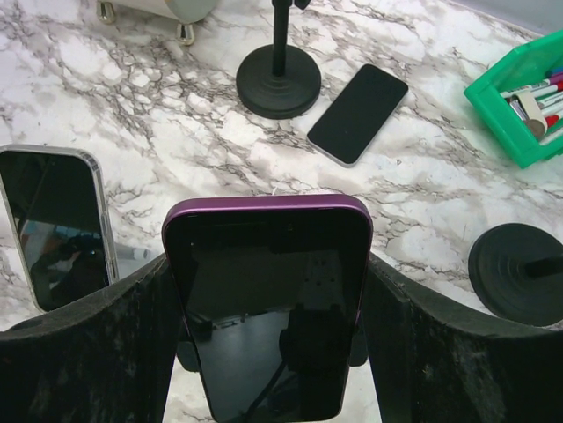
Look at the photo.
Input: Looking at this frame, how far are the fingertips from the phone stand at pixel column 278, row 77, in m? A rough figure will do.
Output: 0.35 m.
